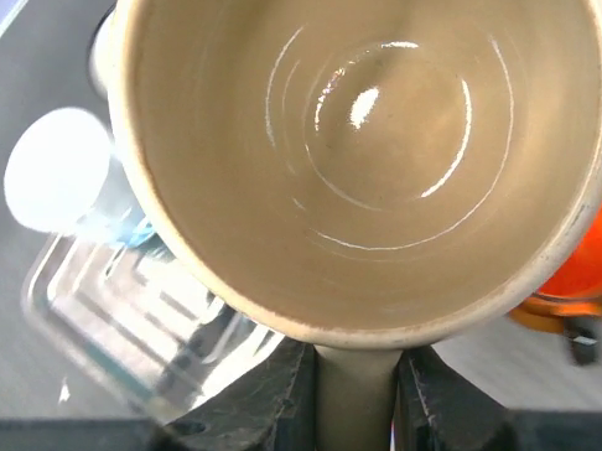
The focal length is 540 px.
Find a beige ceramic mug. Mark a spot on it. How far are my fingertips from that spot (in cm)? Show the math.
Where the fingertips would meet: at (358, 329), depth: about 14.9 cm
Beige ceramic mug: at (369, 108), depth: about 13.9 cm
Forward = object depth - fingertip depth = 13.9 - 14.9 = -1.0 cm
Right of the fingertips: about 0.3 cm
Down from the fingertips: about -5.9 cm
Distance = sqrt(forward^2 + right^2 + down^2) = sqrt((-1.0)^2 + 0.3^2 + (-5.9)^2) = 6.0 cm
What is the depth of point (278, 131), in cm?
13.4
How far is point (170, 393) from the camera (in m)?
0.43
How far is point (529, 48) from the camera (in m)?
0.11
